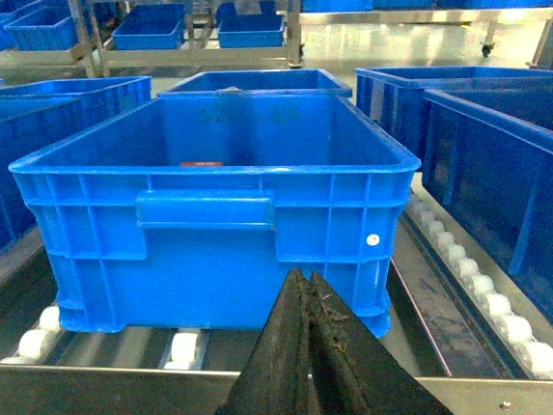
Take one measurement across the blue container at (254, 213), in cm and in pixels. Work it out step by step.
True span ≈ 29.2 cm
Edge pixels: (31, 210), (398, 215)
Span in the image = sqrt((398 - 31)^2 + (215 - 210)^2) = 367 px
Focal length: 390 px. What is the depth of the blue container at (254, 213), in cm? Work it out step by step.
Depth = focal length * true span / span in the image = 390 * 29.2 / 367 = 31.0 cm
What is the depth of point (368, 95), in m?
0.958
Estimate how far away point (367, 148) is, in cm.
41.0
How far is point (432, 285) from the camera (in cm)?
39.1
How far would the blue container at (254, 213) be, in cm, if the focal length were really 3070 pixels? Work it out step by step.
Depth = focal length * true span / span in the image = 3070 * 29.2 / 367 = 244.3 cm
